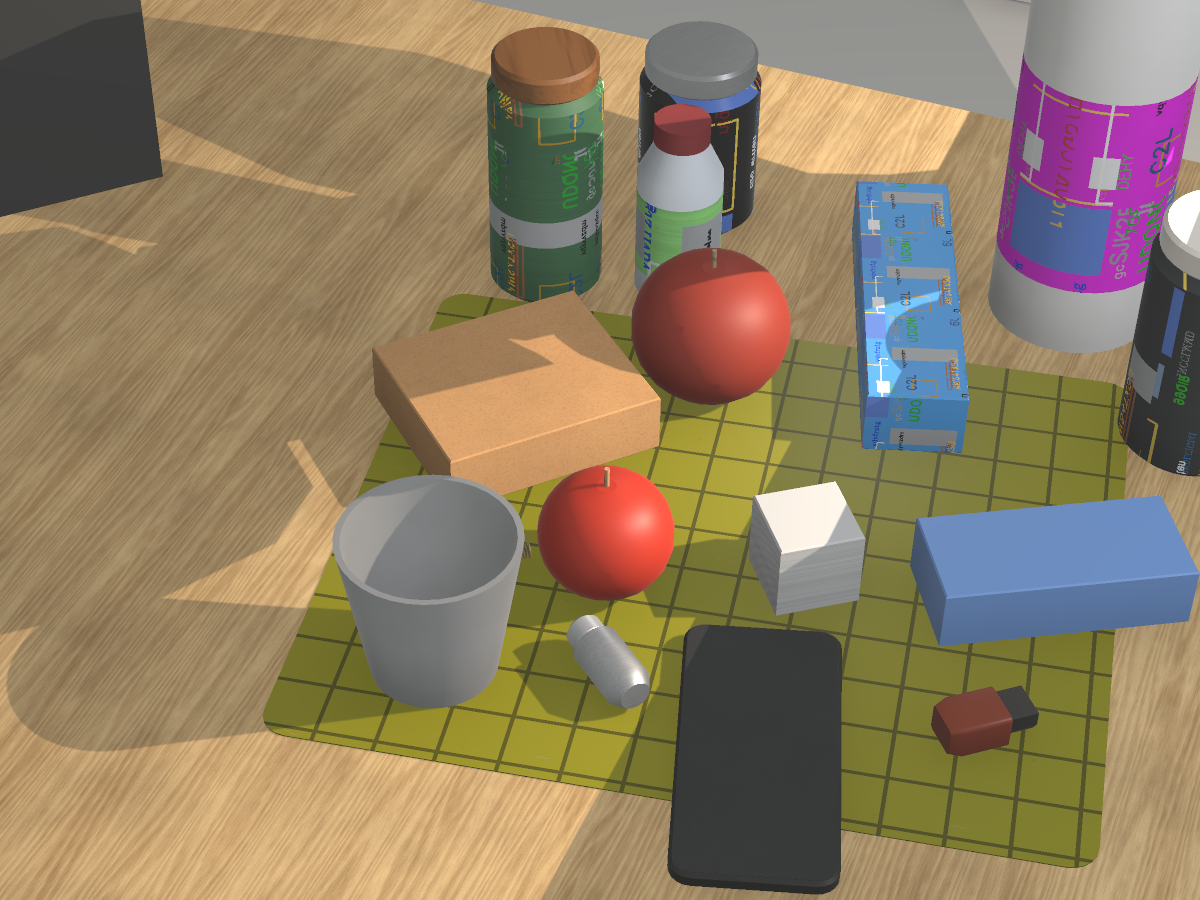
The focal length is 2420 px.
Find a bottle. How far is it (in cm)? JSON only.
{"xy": [677, 190], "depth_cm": 127.1}
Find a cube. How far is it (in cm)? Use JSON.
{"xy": [806, 548], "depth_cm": 111.2}
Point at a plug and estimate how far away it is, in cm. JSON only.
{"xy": [608, 662], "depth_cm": 108.3}
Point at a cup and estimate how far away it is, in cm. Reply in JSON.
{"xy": [430, 561], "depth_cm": 111.3}
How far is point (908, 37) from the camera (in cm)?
282.6
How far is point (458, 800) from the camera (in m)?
1.049
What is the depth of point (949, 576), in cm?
111.2
